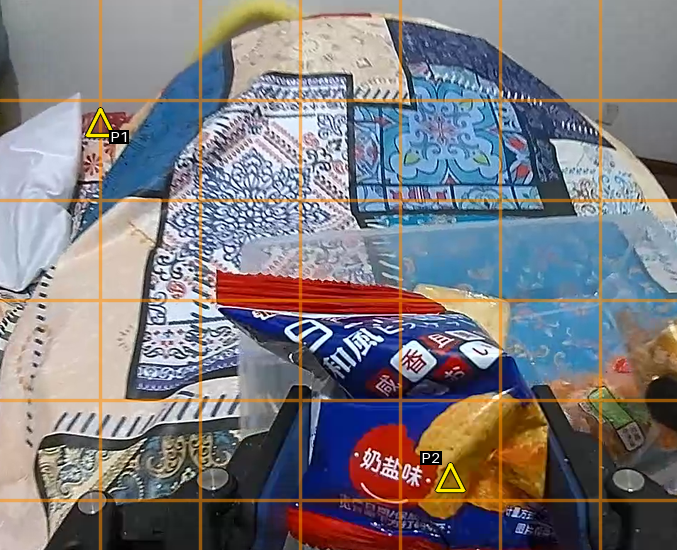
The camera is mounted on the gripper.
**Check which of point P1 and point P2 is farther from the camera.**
Point P1

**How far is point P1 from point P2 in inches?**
~31.9 inches

